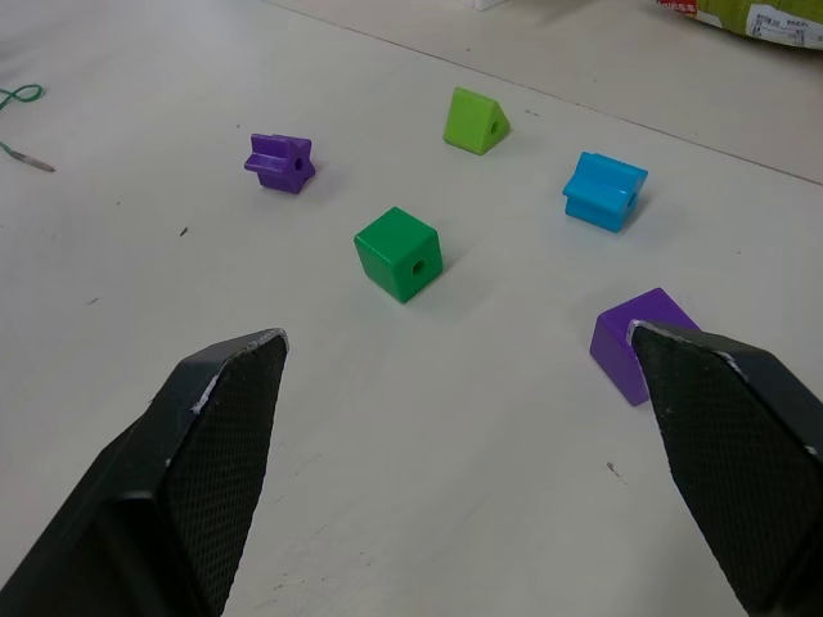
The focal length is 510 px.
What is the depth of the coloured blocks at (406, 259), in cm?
23.7
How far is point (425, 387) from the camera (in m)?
0.208
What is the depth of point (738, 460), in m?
0.070
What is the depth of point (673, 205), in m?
0.254
